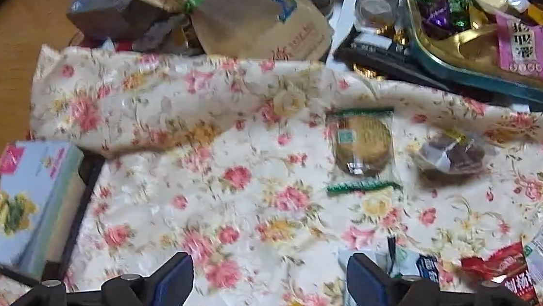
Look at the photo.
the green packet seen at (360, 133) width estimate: 5.5 cm.
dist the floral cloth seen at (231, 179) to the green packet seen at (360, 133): 12.5 cm.
